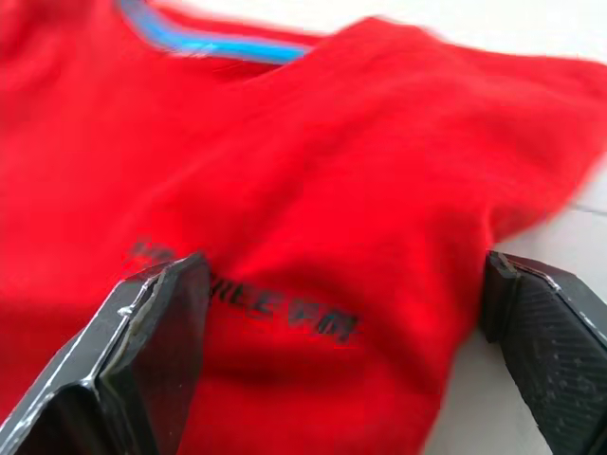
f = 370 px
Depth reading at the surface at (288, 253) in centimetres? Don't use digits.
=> nine centimetres
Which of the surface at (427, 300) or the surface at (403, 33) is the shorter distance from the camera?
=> the surface at (427, 300)
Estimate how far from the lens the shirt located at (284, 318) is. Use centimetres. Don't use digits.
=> nine centimetres
